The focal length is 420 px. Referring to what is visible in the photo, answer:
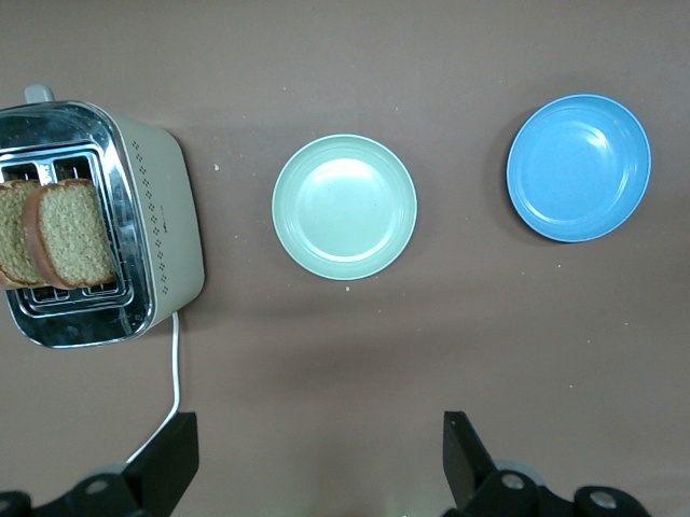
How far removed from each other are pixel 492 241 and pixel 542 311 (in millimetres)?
134

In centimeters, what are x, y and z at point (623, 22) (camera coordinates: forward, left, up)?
(55.7, -37.0, 32.4)

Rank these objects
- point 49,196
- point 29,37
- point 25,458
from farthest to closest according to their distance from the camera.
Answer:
point 25,458 → point 29,37 → point 49,196

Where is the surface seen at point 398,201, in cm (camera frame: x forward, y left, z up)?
(58.4, -7.0, 8.6)

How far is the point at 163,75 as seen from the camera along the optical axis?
567 millimetres

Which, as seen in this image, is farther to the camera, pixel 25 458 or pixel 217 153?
pixel 25 458

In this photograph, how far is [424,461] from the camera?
0.664 m

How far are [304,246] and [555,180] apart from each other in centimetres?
36.5

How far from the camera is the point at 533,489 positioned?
102 millimetres

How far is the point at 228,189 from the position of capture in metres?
0.592

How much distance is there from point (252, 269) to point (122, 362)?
25.1cm

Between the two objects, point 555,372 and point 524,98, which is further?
point 555,372

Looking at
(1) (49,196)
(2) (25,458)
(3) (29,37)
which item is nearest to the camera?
(1) (49,196)

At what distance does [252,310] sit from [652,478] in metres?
0.692

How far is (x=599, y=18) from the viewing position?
557mm

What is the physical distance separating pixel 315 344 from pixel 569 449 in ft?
1.446

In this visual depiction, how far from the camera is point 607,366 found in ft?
2.093

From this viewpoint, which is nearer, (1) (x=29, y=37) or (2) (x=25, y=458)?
(1) (x=29, y=37)

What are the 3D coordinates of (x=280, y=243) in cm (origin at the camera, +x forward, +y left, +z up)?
(60.6, 9.8, 2.8)

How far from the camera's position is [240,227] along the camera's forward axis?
1.973ft

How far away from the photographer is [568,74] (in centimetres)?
56.8

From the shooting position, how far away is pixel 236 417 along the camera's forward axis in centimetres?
65.0

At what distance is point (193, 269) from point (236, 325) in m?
0.116
